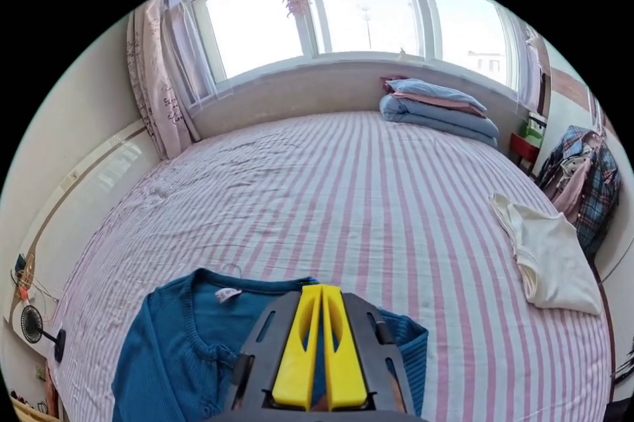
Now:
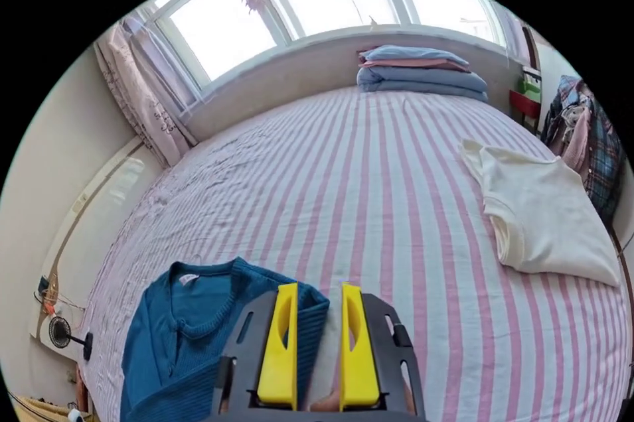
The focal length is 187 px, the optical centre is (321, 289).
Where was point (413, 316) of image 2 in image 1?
[483, 342]
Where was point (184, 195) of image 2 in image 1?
[192, 191]
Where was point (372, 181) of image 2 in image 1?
[430, 220]
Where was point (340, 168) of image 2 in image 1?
[397, 200]
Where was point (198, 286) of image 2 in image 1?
[242, 304]
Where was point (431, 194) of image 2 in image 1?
[478, 241]
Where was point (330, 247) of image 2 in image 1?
[412, 280]
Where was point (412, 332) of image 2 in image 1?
[484, 355]
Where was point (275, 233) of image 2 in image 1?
[345, 255]
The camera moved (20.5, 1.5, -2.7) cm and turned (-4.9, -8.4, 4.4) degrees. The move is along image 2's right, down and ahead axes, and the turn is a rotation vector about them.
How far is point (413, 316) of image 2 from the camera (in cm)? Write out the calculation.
Match in image 1: (483, 342)
Lens distortion: too large to triangulate
Depth ≈ 24.2 cm
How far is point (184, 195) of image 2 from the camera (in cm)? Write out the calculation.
Match in image 1: (192, 191)
Lens distortion: too large to triangulate
Depth ≈ 83.3 cm
